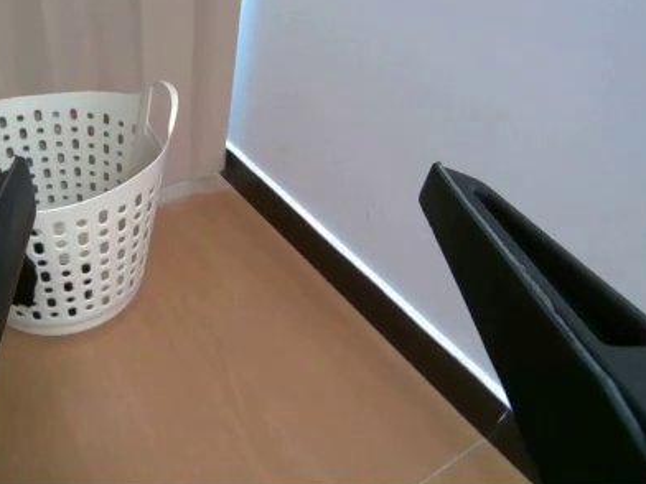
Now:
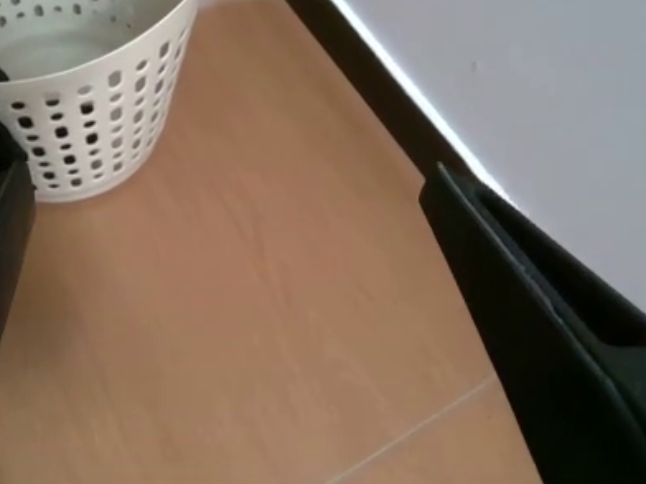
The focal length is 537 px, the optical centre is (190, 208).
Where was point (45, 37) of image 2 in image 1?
hidden
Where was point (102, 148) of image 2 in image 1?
[93, 279]
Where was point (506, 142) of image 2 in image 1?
[403, 267]
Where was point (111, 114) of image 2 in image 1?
[100, 247]
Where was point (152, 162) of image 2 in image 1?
[134, 306]
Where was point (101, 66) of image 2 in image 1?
[94, 204]
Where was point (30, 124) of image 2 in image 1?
[42, 250]
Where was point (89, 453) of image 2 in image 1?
out of view
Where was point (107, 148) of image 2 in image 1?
[97, 280]
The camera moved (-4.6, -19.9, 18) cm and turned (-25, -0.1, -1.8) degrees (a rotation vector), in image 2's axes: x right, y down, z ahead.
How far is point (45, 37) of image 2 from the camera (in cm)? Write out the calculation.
In image 1: hidden, so can't triangulate
Depth: about 89.2 cm
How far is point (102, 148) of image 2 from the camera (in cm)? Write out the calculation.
In image 1: (93, 279)
Lens distortion: small
With the camera's turn undone = (93, 279) rotated by (25, 0.1, 1.8) degrees = (92, 36)
Shift in y = 36 - 148 = -112 px
Pixels from centre = 36 - 208 = -172 px
Depth = (focal length * move down - pixels from centre * move ahead) / shift = (537 * (-19.9) - (-172) * 18) / (-112) = (-10686.3 - (-3096)) / (-112) = -7590.3 / (-112) = 67.8 cm
